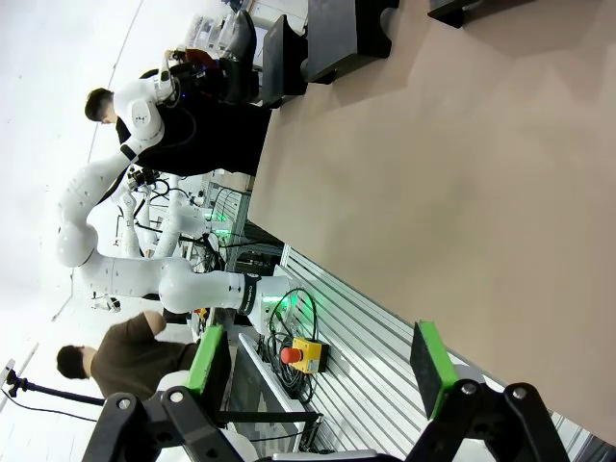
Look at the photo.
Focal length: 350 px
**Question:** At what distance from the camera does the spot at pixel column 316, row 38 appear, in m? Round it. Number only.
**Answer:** 0.64

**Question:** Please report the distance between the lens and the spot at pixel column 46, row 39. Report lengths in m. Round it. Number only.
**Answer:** 3.97

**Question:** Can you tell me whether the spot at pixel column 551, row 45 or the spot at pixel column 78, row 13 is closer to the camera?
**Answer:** spot at pixel column 551, row 45

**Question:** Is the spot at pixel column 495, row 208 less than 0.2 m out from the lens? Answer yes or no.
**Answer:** No.

